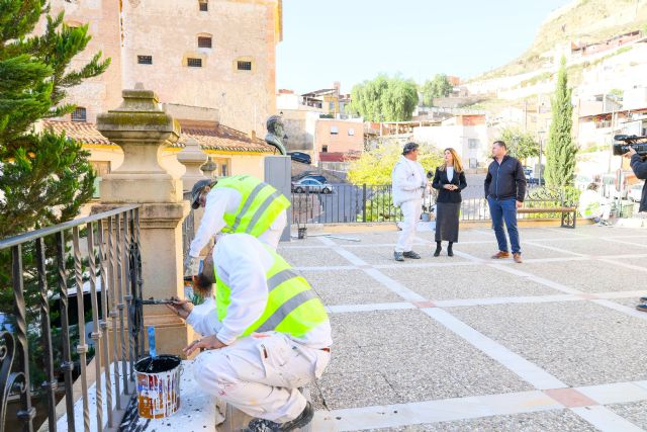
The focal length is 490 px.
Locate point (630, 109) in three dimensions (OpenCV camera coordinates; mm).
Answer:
(27655, -9568, 44562)

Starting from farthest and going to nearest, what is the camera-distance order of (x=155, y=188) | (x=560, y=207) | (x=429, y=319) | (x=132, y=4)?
(x=132, y=4) > (x=560, y=207) > (x=429, y=319) > (x=155, y=188)

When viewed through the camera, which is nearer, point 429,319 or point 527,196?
point 429,319

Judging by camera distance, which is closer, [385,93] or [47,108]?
[47,108]

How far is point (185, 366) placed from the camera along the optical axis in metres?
2.92

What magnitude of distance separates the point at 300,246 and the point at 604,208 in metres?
8.75

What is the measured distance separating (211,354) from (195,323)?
516mm

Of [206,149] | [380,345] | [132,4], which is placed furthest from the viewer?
[132,4]

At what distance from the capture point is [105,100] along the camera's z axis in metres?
28.2

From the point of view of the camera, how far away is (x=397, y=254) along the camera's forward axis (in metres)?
7.70

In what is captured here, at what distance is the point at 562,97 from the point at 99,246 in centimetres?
2989

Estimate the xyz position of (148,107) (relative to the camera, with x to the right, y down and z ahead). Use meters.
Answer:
(-1.04, -0.64, 2.93)

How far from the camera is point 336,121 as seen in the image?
175 ft

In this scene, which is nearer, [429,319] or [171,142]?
[171,142]

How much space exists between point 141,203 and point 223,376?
1.21 meters

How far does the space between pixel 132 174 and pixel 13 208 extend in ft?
12.3

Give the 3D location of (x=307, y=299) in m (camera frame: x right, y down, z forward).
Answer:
(-0.07, 0.40, 2.35)

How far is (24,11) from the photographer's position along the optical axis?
5.76m

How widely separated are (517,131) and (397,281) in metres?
50.8

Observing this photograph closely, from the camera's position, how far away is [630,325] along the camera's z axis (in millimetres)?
4582

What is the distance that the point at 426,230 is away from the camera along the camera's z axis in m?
11.8

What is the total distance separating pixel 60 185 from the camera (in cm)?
607

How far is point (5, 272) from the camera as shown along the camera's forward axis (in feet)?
17.3
